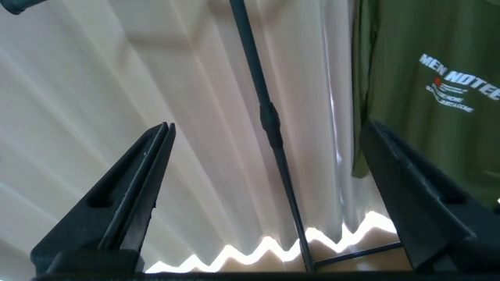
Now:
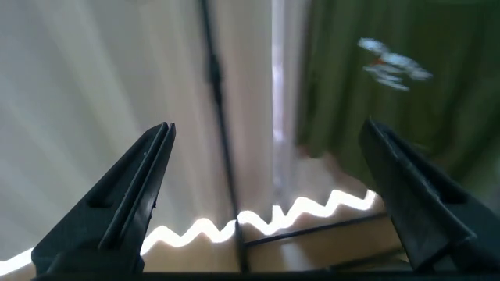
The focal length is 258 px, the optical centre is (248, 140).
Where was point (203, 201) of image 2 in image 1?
[266, 221]
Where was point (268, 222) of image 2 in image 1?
[336, 241]
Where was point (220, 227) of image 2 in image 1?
[287, 246]
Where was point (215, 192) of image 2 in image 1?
[278, 213]
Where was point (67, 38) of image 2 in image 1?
[135, 98]
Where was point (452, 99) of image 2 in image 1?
out of view
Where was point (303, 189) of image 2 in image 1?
[369, 204]
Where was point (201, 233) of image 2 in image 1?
[269, 251]
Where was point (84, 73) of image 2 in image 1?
[151, 124]
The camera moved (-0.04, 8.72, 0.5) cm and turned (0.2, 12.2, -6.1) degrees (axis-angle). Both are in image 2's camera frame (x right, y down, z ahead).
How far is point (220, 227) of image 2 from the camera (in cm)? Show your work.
Match in image 1: (287, 246)
Lens distortion: small
Without the rotation = (287, 246) rotated by (-0.2, -12.2, 6.1) degrees = (220, 247)
Shift in y = 247 - 227 = 20 px
Pixels from centre = 247 - 140 = 107 px
Depth = (focal length * move down - pixels from centre * move ahead) / shift = (258 * 8.72 - 107 * 0.5) / 20 = (2249.76 - 53.5) / 20 = 2196.26 / 20 = 109.8 cm
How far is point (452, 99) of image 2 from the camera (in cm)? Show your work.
Match in image 1: out of view, so can't triangulate
Estimated depth ~ 47.0 cm
